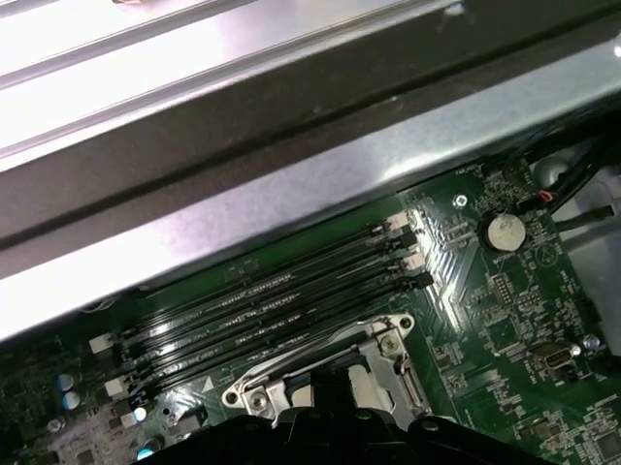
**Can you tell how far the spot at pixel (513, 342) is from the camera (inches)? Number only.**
7.8

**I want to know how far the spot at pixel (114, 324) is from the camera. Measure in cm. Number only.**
18.8

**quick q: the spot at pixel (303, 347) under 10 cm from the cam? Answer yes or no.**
No

